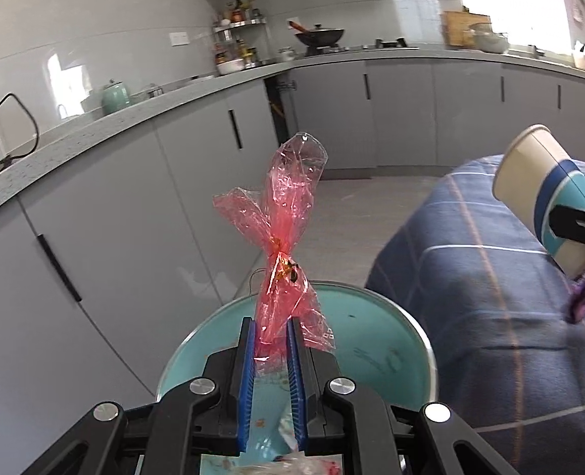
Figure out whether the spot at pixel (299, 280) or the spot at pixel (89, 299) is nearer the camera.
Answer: Between the spot at pixel (89, 299) and the spot at pixel (299, 280), the one more in the foreground is the spot at pixel (299, 280).
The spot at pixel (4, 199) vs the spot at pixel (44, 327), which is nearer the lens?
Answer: Between the spot at pixel (4, 199) and the spot at pixel (44, 327), the one closer to the camera is the spot at pixel (4, 199).
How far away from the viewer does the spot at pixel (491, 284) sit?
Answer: In camera coordinates, the spot at pixel (491, 284) has a depth of 0.230 metres.
